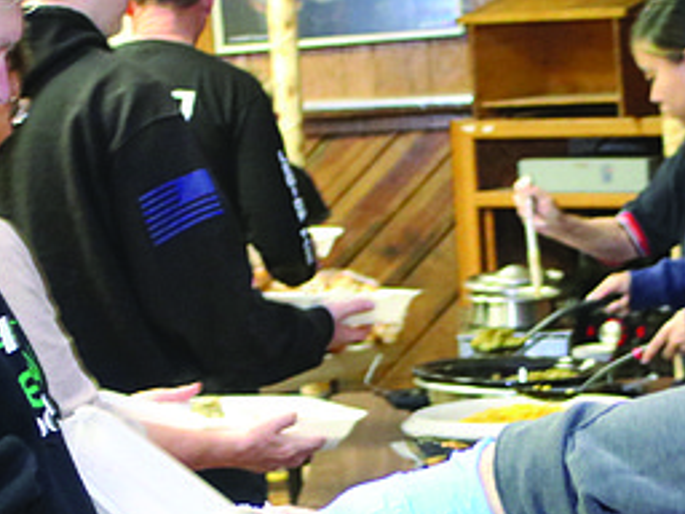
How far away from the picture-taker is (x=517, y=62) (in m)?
6.42

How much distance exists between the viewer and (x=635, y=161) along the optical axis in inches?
230

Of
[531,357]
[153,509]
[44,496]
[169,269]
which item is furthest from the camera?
[531,357]

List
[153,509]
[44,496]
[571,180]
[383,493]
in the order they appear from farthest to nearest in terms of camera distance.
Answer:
[571,180] → [153,509] → [44,496] → [383,493]

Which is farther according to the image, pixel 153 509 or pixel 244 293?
pixel 244 293

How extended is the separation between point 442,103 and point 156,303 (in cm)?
473

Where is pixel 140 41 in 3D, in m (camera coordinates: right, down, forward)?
(-0.44, -0.47, 3.75)

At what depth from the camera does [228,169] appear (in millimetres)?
3908

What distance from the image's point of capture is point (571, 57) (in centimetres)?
646

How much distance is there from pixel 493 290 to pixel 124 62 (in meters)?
1.96

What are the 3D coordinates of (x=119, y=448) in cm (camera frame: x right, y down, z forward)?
(-28, 24, 213)

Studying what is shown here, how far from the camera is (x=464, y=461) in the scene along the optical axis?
138 cm

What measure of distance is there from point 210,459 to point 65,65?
1.01 m

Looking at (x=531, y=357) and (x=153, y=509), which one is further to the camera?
(x=531, y=357)

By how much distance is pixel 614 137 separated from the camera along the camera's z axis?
19.8 feet

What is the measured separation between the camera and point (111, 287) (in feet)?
10.4

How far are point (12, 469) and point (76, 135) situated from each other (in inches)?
60.0

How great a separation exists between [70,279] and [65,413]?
102 cm

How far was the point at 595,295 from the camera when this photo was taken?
14.4ft

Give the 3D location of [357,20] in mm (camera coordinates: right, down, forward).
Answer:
(73, -1087, 7841)

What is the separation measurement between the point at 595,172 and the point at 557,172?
156mm

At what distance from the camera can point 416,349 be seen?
7.79 m

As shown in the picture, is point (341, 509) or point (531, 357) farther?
point (531, 357)
